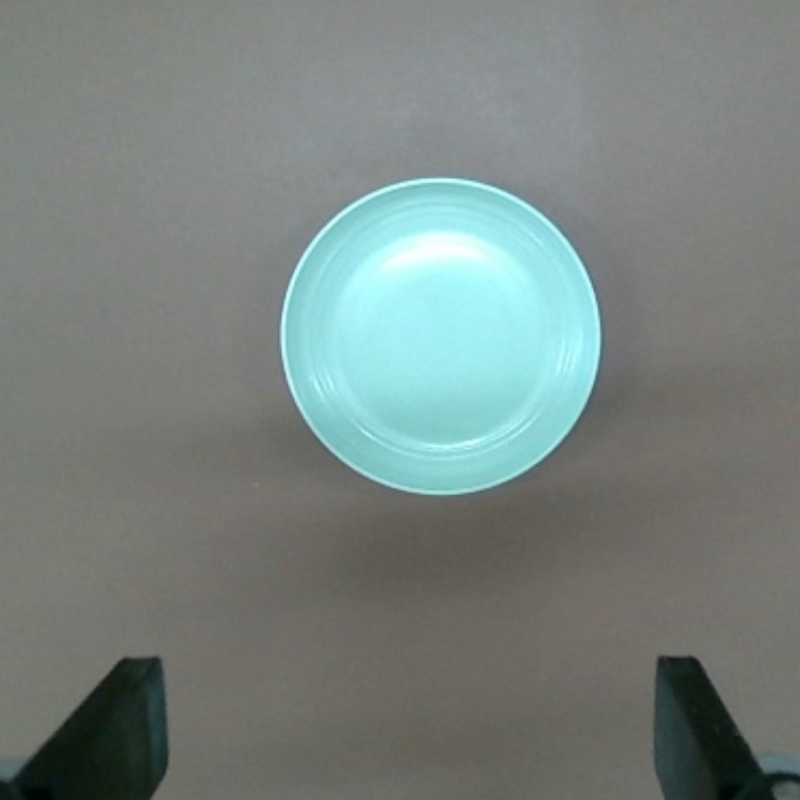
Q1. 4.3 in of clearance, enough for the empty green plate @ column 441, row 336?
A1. Nope.

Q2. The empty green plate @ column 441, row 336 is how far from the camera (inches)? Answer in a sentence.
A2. The empty green plate @ column 441, row 336 sits about 20.9 in away.

